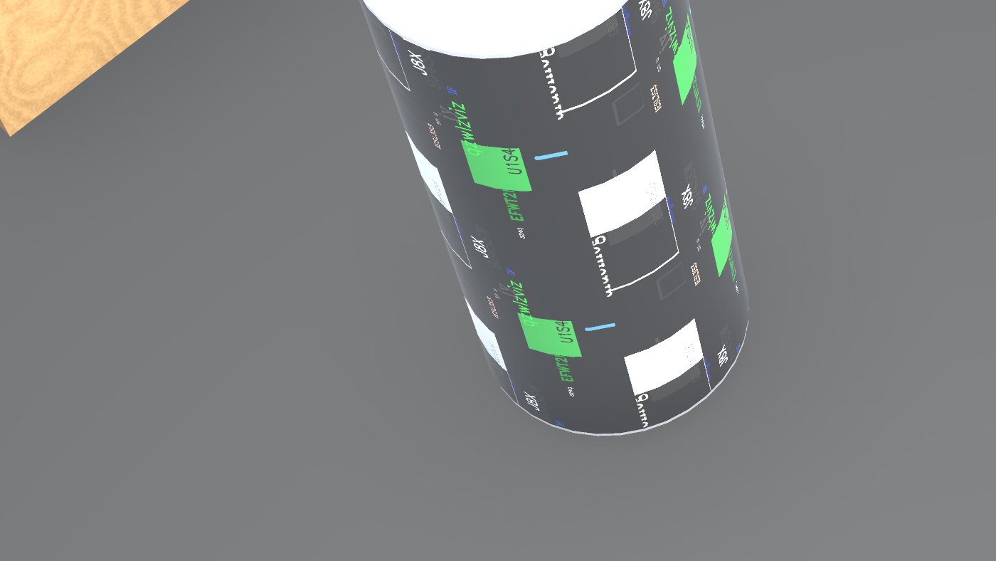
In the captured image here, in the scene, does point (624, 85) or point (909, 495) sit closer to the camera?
point (624, 85)

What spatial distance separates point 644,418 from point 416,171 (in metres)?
0.083

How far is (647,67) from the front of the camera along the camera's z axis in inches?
19.33

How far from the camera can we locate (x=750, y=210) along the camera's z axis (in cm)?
60.4

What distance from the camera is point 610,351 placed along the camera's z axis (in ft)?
1.808

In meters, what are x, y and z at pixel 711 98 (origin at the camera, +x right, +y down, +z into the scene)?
(0.044, -0.037, 0.620)

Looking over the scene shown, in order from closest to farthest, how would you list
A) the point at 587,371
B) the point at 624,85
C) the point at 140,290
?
the point at 624,85
the point at 587,371
the point at 140,290

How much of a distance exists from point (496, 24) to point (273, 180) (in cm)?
16.5

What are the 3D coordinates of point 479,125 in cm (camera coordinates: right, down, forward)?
(-0.3, -2.5, 49.1)

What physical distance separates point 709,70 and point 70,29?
0.445 feet

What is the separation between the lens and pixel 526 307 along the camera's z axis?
541mm

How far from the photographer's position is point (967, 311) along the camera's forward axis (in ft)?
1.914

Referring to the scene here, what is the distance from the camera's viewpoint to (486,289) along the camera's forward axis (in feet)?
1.785

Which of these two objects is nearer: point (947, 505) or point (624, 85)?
point (624, 85)

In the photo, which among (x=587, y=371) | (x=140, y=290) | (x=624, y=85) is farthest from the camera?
(x=140, y=290)

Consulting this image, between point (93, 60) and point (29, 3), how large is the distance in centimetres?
2.8

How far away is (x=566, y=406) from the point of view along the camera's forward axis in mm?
571

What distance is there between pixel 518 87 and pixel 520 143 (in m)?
0.016

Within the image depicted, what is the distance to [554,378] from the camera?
0.562m

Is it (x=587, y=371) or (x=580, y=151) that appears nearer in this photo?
(x=580, y=151)

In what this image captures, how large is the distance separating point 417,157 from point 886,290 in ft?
0.373

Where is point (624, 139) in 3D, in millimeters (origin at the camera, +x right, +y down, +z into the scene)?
(21, -23, 500)

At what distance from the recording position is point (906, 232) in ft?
1.953
